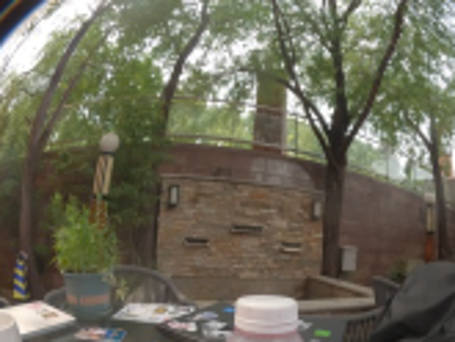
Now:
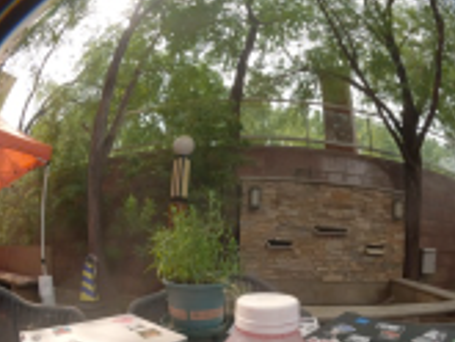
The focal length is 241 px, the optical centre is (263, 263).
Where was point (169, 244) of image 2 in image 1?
[65, 238]
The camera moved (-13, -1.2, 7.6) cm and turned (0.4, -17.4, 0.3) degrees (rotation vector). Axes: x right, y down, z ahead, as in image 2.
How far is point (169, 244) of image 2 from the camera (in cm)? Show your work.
Same point in image 1: (65, 238)
Lens distortion: too large to triangulate
Depth ≈ 47.8 cm
